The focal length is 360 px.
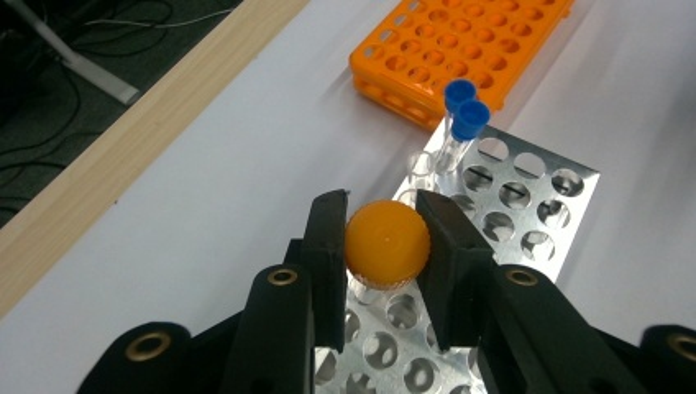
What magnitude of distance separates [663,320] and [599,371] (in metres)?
0.276

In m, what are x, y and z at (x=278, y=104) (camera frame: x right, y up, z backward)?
(-0.069, 0.091, -0.350)

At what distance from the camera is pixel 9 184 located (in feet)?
3.884

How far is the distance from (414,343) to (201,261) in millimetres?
189

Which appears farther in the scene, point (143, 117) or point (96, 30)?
point (96, 30)

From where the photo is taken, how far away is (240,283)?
0.281 metres

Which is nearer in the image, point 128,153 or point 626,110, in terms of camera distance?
point 626,110

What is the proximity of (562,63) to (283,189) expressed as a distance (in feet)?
0.956

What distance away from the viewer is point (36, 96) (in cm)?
133.5

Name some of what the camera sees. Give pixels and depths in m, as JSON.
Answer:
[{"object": "round orange cap", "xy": [386, 243], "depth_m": 0.089}]

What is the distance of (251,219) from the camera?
11.91 inches

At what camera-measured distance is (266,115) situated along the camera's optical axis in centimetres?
34.6

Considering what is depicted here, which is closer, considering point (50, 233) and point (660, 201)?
point (660, 201)

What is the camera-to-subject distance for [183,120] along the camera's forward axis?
14.96 inches

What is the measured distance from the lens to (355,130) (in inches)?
12.98

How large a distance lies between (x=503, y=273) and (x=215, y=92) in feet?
1.273

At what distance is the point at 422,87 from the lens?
28.2 centimetres

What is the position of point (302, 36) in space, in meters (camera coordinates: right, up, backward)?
(-0.049, 0.174, -0.385)
